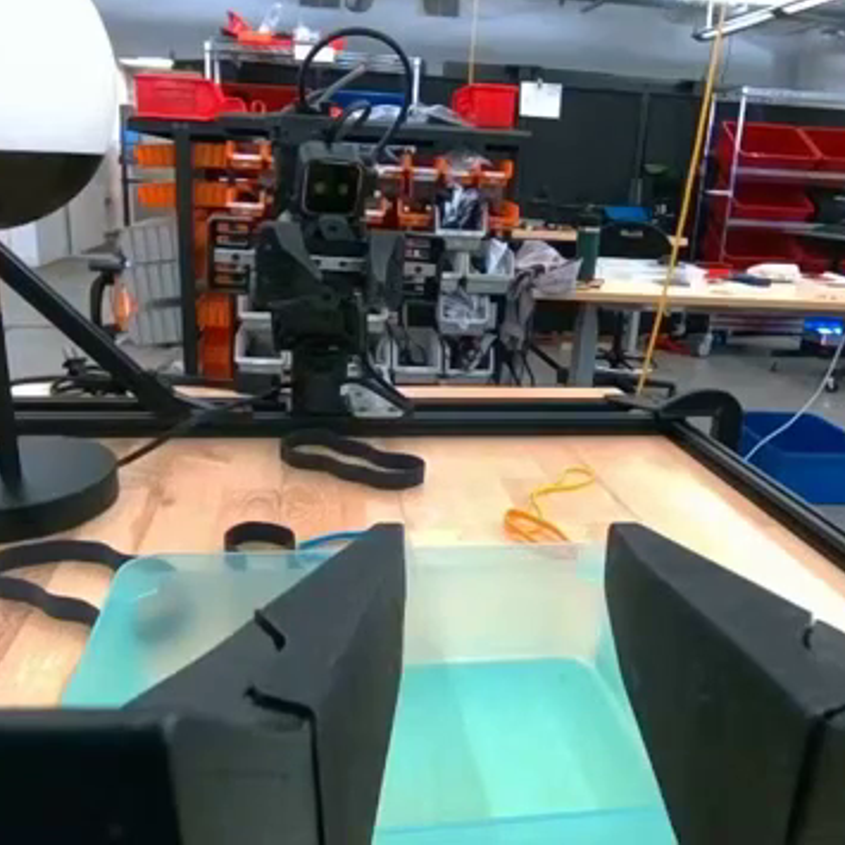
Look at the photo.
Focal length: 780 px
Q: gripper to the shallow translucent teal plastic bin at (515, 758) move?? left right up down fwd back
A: right: 2.9 cm, down: 21.3 cm, forward: 18.2 cm
